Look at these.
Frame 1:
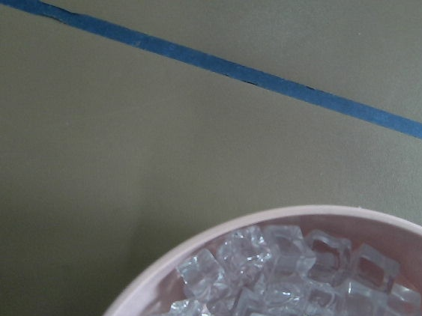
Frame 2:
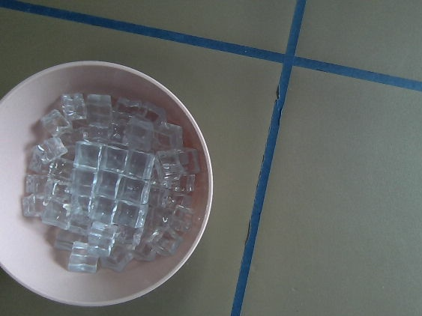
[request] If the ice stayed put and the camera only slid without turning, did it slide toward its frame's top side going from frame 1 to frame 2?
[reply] No.
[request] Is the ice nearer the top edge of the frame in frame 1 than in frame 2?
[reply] No.
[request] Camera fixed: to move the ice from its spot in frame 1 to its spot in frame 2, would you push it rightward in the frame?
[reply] No.
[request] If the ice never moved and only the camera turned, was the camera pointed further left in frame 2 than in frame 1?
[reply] No.
